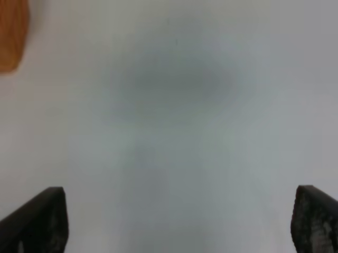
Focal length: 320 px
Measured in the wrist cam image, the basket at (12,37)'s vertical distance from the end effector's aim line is 0.03 m up.
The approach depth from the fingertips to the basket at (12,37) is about 0.32 m.
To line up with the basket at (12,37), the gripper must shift left.
